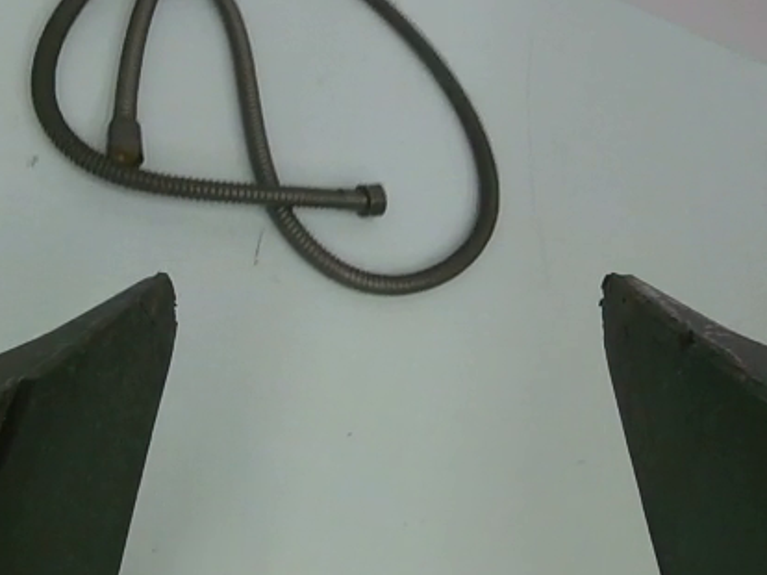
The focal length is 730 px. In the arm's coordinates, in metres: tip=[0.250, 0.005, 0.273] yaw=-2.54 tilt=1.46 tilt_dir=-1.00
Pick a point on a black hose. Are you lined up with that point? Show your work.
Black hose: at (119, 164)
Spot straight below the gripper: (212, 516)
Gap right in the image ≈ -0.081 m
Gap up in the image ≈ 0.183 m
Image right, in the arm's axes = (cos(yaw), sin(yaw)) = (cos(-2.54), sin(-2.54)) = (-0.824, -0.566)
Image up, in the arm's axes = (-sin(yaw), cos(yaw)) = (0.566, -0.824)
Move = gap right × image right + gap up × image up = -0.081 × (-0.824, -0.566) + 0.183 × (0.566, -0.824) = (0.170, -0.105) m
New position = tip + move = (0.250, 0.005) + (0.170, -0.105) = (0.420, -0.100) m
Length of the move = √(0.170² + (-0.105)²) = 0.200 m
Lined up (within 0.02 m)? 0.200 ≥ 0.02, so no
